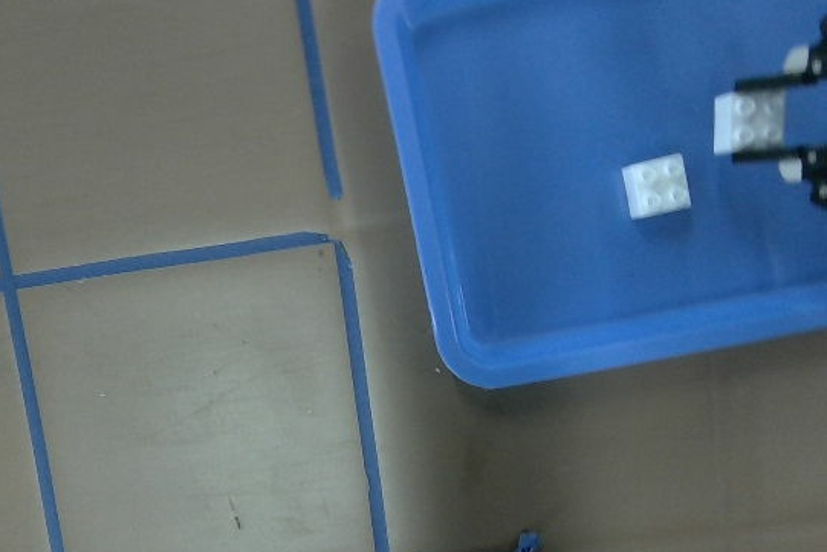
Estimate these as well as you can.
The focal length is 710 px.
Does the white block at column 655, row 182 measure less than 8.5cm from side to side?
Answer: yes
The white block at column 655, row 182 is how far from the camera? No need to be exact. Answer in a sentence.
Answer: The z-distance from the camera to the white block at column 655, row 182 is 45cm.
